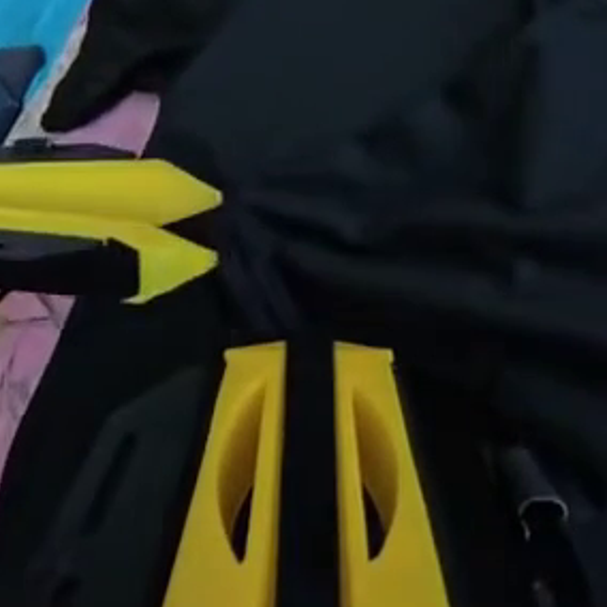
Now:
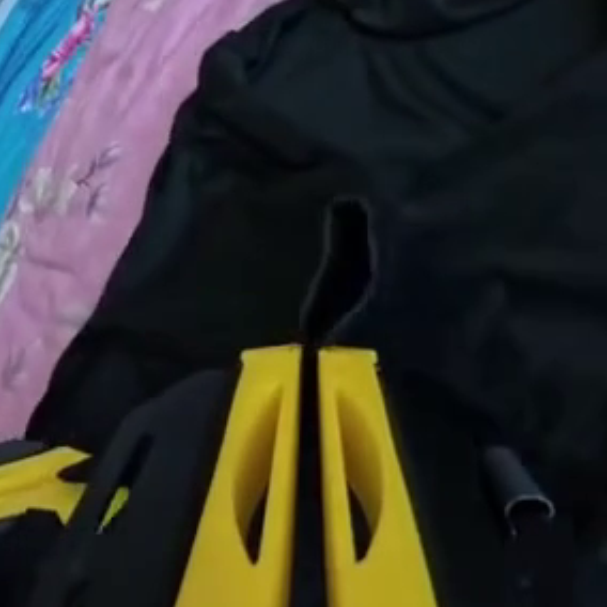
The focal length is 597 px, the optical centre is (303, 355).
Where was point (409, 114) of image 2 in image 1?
out of view
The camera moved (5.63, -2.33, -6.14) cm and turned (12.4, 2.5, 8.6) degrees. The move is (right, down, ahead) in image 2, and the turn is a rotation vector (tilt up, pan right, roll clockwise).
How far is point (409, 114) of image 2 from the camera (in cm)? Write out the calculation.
Same point in image 1: out of view, so can't triangulate
Estimated depth ~ 31.0 cm
